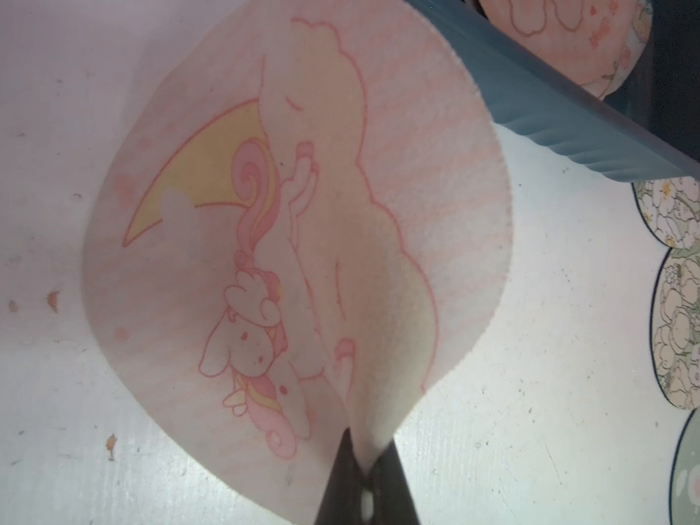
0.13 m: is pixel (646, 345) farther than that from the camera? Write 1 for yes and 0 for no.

1

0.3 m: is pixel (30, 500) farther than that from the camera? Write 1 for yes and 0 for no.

0

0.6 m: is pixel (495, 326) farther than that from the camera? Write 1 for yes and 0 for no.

0

